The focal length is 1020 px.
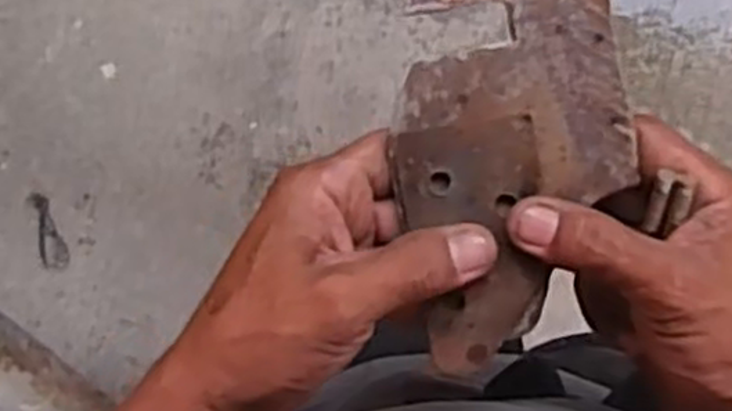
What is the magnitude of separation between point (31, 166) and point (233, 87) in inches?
12.62

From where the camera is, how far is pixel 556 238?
38.3cm

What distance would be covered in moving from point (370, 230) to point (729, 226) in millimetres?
135

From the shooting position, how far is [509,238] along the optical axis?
38.9 centimetres

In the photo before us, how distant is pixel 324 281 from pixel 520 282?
84 mm

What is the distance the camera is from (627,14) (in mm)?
1394

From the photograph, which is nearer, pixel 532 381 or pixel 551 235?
pixel 551 235

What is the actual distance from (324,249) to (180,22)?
1.137 meters

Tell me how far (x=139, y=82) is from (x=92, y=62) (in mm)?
76

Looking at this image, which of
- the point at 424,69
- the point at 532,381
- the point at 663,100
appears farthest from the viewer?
the point at 663,100

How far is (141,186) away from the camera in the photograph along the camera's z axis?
147.6 centimetres

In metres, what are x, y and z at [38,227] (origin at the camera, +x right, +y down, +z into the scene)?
(-0.481, 0.032, 1.486)

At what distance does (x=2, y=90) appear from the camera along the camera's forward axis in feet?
4.857

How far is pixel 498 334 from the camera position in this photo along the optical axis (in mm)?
400

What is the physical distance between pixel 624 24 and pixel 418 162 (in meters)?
1.079

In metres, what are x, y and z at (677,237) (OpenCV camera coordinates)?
(0.119, 0.012, 0.393)

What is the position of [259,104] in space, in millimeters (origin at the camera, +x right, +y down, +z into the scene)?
(-153, -145, 1454)

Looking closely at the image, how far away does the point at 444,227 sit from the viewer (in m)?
0.389

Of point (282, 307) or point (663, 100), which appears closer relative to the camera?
point (282, 307)

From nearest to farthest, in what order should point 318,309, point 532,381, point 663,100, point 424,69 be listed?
point 318,309 < point 424,69 < point 532,381 < point 663,100

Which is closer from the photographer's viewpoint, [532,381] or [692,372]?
[692,372]

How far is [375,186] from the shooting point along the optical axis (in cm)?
39.6

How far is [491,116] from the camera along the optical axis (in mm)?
394
